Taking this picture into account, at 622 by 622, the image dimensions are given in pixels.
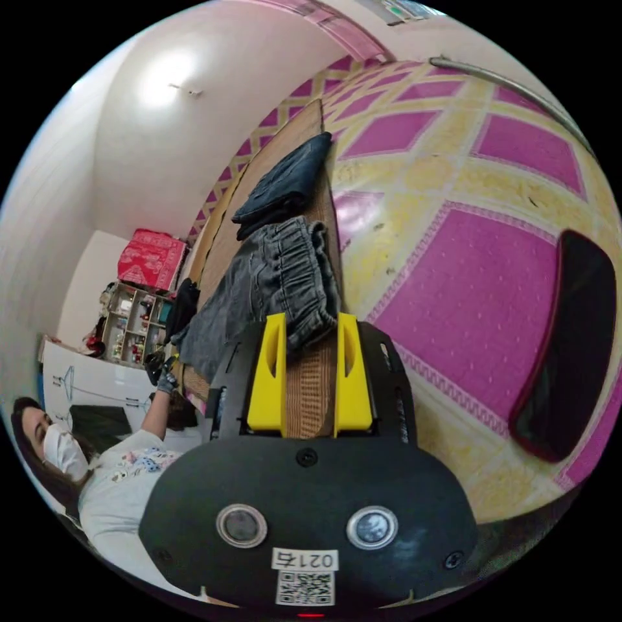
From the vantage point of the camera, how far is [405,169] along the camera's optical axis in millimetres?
212

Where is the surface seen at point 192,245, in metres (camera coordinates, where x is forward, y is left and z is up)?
(2.784, 2.191, 1.283)

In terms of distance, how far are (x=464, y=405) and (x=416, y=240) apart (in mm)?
183

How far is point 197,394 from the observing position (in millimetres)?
607

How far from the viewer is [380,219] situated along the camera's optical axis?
23.0cm

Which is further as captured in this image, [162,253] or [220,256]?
[162,253]

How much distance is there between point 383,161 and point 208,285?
864 millimetres

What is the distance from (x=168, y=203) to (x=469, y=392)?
11.012 feet

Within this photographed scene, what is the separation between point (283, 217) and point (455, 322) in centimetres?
39.6

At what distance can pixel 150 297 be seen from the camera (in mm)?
2455

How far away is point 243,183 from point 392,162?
4.509ft

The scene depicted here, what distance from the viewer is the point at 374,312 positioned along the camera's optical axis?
0.686 feet

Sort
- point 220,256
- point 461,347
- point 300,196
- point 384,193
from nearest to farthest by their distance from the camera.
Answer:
1. point 461,347
2. point 384,193
3. point 300,196
4. point 220,256

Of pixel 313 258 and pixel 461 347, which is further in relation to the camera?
pixel 313 258

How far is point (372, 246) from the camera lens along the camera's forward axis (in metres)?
0.230

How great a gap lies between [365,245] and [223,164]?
2.405m

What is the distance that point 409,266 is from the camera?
0.622 feet

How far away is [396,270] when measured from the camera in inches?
7.90

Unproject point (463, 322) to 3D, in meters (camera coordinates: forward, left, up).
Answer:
(0.138, -0.141, -0.006)

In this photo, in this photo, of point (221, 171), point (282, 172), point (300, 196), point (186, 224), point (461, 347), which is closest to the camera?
point (461, 347)

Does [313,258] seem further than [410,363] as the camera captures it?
Yes

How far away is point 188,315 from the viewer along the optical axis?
924 mm

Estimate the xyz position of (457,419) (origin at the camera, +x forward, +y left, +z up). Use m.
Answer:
(0.120, -0.130, -0.093)
